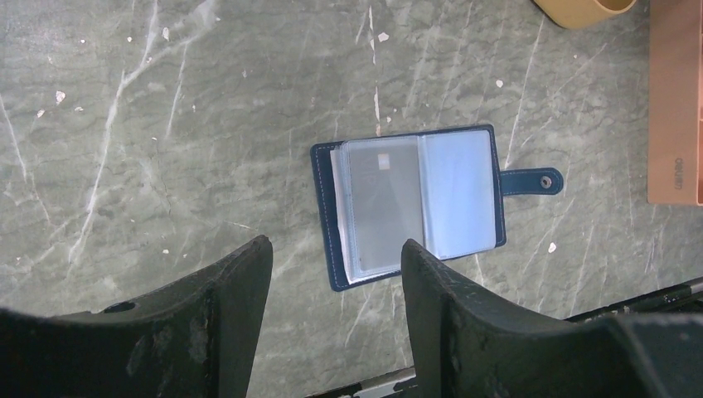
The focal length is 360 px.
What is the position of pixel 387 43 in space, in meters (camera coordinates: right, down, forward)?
(0.028, -0.117, 0.264)

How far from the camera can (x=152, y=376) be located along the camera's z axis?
60 millimetres

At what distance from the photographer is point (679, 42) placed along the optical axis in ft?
1.149

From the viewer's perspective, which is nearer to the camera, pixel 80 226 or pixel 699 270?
pixel 80 226

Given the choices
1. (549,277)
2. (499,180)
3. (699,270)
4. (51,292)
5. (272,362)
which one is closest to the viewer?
(51,292)

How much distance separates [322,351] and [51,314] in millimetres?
164

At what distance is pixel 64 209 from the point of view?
7.78 inches

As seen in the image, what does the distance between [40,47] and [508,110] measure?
0.326m

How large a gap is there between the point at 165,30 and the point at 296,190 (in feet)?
0.408

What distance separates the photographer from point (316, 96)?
0.246 meters

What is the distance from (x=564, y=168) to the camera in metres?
0.335

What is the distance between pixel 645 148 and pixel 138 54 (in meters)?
0.472

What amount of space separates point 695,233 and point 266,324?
0.499 metres

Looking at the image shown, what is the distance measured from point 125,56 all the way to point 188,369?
20.2 cm

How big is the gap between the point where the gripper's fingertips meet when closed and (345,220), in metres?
0.098

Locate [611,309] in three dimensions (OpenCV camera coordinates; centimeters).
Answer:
(27.3, 11.3, 37.0)

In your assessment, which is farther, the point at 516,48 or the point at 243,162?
the point at 516,48

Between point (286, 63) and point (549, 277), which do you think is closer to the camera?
point (286, 63)

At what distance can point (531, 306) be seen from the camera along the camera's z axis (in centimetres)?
32.9

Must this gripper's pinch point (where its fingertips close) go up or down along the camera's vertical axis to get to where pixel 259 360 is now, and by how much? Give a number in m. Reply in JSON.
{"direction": "down", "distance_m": 0.090}

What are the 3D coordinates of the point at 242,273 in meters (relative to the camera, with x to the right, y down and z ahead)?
(-0.032, 0.021, 0.107)

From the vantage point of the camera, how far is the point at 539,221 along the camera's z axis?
0.327m

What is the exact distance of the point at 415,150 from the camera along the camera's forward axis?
0.265 m

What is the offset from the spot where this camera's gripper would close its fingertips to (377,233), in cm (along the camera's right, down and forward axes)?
(2.5, 0.5, 10.7)

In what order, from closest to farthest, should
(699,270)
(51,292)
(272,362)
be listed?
(51,292) → (272,362) → (699,270)

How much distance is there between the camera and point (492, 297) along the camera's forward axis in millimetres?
87

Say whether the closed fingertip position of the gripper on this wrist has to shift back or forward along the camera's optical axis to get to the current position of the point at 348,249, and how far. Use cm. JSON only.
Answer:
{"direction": "forward", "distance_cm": 10.0}
